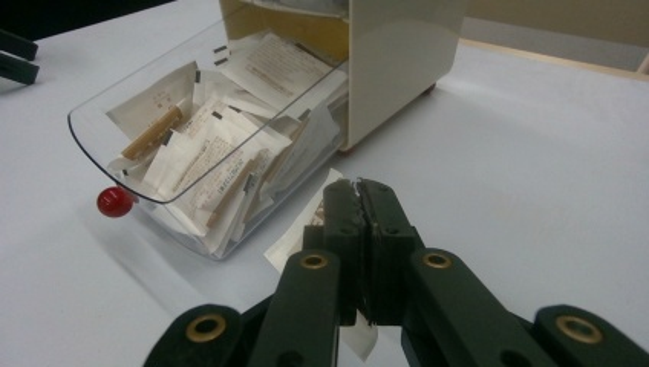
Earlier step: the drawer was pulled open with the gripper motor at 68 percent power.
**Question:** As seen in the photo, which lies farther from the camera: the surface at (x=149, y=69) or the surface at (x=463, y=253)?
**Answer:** The surface at (x=149, y=69).

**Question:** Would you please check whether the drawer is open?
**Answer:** Yes, it is open.

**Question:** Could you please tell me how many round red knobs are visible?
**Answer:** There is one round red knob.

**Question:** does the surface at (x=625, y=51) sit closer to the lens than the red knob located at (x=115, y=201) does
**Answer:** No.

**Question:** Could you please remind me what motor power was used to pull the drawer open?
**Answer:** 68 percent.

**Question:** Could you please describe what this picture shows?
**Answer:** A dark gripper is held over a white table, at a small paper packet beside an open clear drawer full of similar packets.

